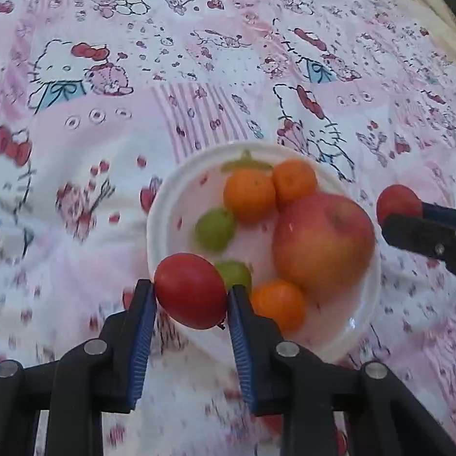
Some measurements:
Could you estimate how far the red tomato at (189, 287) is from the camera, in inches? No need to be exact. 5 inches
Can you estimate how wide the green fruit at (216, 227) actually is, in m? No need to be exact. 0.03 metres
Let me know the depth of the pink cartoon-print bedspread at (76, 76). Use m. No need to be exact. 0.27 metres
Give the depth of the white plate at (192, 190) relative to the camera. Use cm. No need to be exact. 24 centimetres
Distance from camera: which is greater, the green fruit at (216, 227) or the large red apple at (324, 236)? The green fruit
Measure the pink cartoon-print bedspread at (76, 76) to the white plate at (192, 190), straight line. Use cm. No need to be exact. 17 centimetres
